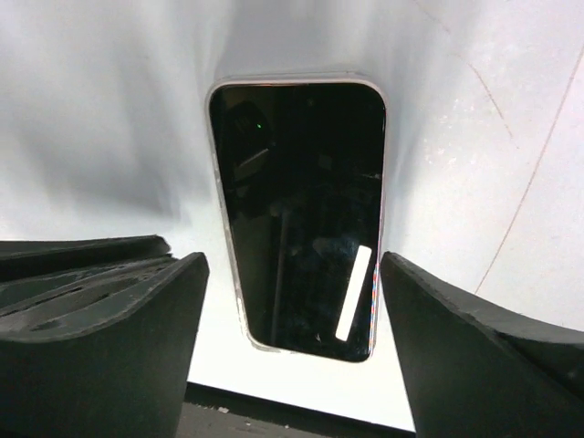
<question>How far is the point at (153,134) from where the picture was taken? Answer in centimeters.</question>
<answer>17.4 cm.</answer>
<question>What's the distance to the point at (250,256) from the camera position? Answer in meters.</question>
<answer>0.184 m.</answer>
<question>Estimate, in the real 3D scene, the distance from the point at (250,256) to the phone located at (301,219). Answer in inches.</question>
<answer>1.4 in.</answer>
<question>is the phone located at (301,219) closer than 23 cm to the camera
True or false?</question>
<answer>True.</answer>
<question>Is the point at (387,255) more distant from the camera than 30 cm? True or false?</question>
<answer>False.</answer>
